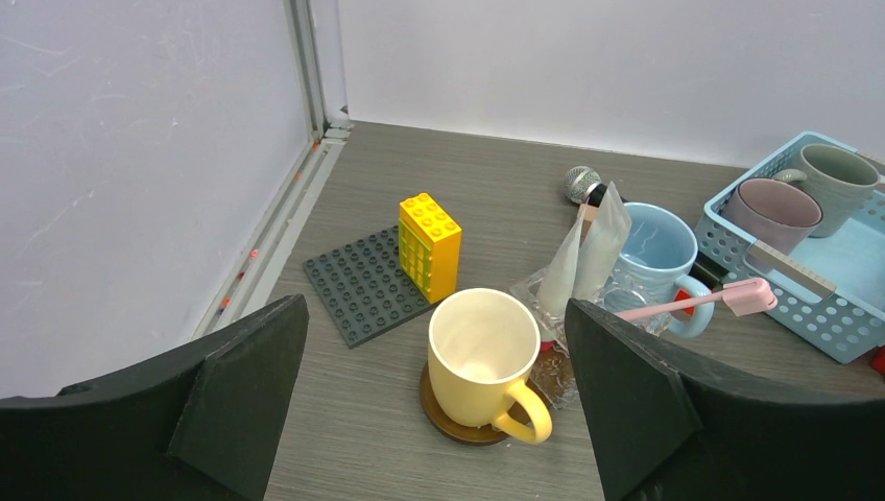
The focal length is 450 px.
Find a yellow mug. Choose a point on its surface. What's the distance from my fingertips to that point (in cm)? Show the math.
Where the fingertips would meet: pixel (432, 307), depth ≈ 14.9 cm
Yellow mug: pixel (483, 349), depth ≈ 39.2 cm
Ahead = object depth − fingertip depth = 39.2 − 14.9 = 24.3 cm
Right of the fingertips ≈ 3.9 cm
Down from the fingertips ≈ 6.6 cm
Straight-line distance = √(ahead² + right² + down²) = √(24.3² + 3.9² + 6.6²) = 25.5 cm
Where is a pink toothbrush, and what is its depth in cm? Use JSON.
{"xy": [747, 296], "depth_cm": 30.3}
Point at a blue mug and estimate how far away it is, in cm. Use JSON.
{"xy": [659, 253], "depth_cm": 47.1}
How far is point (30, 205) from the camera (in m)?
0.305
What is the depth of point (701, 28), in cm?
59.8
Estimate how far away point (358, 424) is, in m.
0.402
